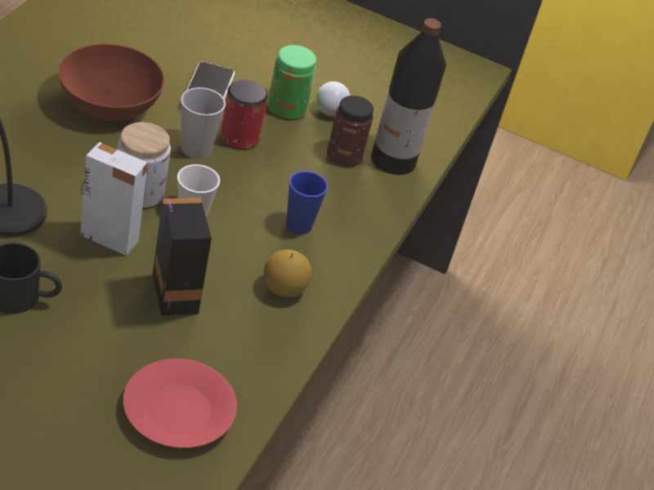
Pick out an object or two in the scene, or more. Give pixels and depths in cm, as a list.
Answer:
- cup [198, 184]: 222.7 cm
- bottle [409, 102]: 229.2 cm

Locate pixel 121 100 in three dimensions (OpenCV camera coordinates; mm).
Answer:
(-385, -272, 2410)

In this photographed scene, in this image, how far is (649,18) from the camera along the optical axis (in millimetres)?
3250

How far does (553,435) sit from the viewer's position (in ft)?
9.31

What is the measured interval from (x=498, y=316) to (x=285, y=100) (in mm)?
924

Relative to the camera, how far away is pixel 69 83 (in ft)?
7.79

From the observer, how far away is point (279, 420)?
1935 mm

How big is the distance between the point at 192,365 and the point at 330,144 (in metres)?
0.60

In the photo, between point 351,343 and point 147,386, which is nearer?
point 147,386

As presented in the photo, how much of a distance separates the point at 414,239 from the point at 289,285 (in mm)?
1085

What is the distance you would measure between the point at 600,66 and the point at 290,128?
4.100 feet

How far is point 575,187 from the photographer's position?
3497 millimetres

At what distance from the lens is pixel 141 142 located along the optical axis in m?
2.14

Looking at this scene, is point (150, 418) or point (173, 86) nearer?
point (150, 418)

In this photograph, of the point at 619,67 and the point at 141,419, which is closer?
the point at 141,419

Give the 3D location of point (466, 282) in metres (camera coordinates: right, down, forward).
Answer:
(0.340, 0.091, 3.145)

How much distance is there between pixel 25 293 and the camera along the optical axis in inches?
77.52

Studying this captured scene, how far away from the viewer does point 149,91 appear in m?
2.41
